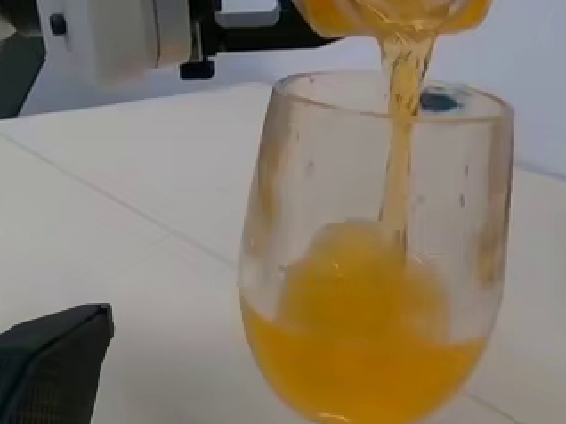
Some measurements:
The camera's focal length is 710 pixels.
What is the distance between the camera and the drink near <401, 100>?

15 centimetres.

Depth to the surface at <369, 116>, please.

15 centimetres.

how far away is the surface at <331, 417> from the camera in this shot

18 centimetres.

What's the distance from my viewpoint to the surface at <420, 376>?

17 centimetres.

Taking depth into account, what's the distance between the surface at <420, 376> and the drink near <401, 100>?

7 centimetres.

